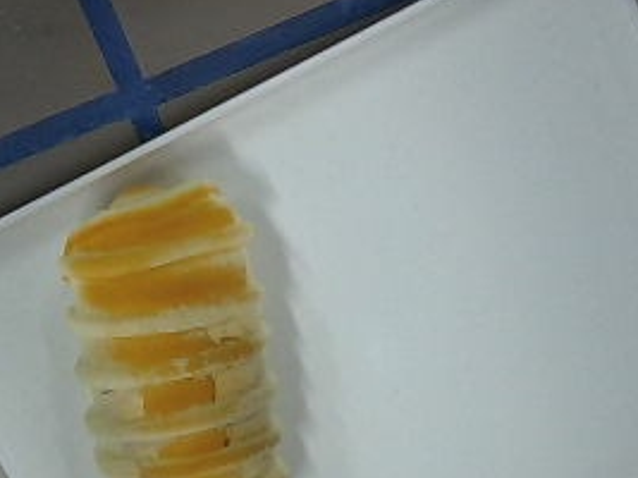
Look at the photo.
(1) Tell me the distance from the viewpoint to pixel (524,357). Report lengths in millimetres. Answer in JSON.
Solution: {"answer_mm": 426}
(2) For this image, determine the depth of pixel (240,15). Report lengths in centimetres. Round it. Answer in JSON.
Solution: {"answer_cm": 39}
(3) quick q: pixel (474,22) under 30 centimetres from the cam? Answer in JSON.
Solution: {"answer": false}
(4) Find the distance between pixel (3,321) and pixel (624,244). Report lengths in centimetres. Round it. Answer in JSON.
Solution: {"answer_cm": 23}
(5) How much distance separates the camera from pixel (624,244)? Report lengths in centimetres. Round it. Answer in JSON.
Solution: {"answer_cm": 42}
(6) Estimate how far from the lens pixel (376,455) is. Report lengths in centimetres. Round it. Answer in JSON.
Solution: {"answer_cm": 43}
